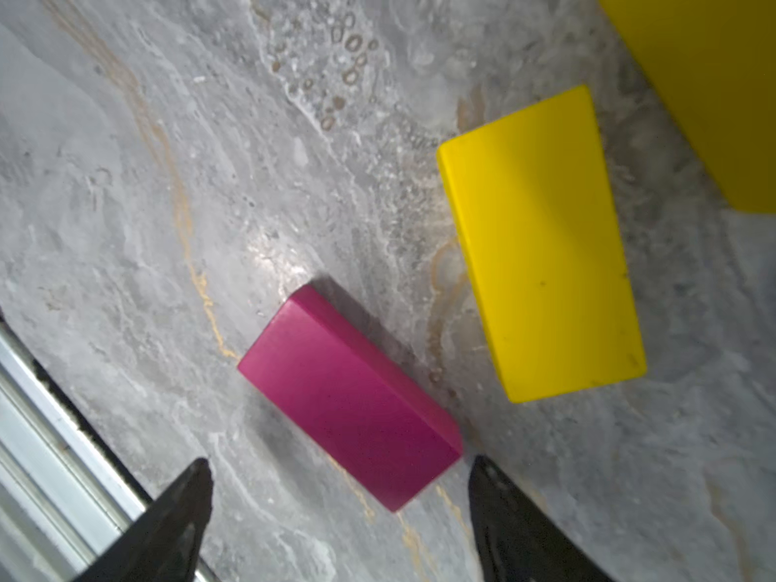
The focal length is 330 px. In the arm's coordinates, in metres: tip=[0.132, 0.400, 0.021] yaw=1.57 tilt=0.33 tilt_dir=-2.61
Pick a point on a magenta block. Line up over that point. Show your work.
Magenta block: pixel (351, 397)
Going straight down, the gripper lands at: (347, 477)
Gap right in the picture ~ 0.001 m
Gap up in the picture ~ 0.024 m
Picture right, in the arm's axes = (cos(yaw), sin(yaw)) = (cos(1.57), sin(1.57)) = (0.001, 1.000)
Picture up, in the arm's axes = (-sin(yaw), cos(yaw)) = (-1.000, 0.001)
Move = gap right * picture right + gap up * picture up = 0.001 * (0.001, 1.000) + 0.024 * (-1.000, 0.001) = (-0.024, 0.001) m
New position = tip + move = (0.132, 0.400) + (-0.024, 0.001) = (0.108, 0.401) m
Length of the move = sqrt((-0.024)**2 + 0.001**2) = 0.024 m
Already lined up (within 0.02 m)? 0.024 >= 0.02, so no
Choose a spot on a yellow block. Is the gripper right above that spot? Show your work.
Yellow block: pixel (540, 245)
Going straight down, the gripper lands at: (347, 477)
Gap right in the picture ~ 0.044 m
Gap up in the picture ~ 0.063 m
Picture right, in the arm's axes = (cos(yaw), sin(yaw)) = (cos(1.57), sin(1.57)) = (0.001, 1.000)
Picture up, in the arm's axes = (-sin(yaw), cos(yaw)) = (-1.000, 0.001)
Move = gap right * picture right + gap up * picture up = 0.044 * (0.001, 1.000) + 0.063 * (-1.000, 0.001) = (-0.063, 0.044) m
New position = tip + move = (0.132, 0.400) + (-0.063, 0.044) = (0.069, 0.444) m
Length of the move = sqrt((-0.063)**2 + 0.044**2) = 0.077 m
Lined up (within 0.02 m)? 0.077 >= 0.02, so no
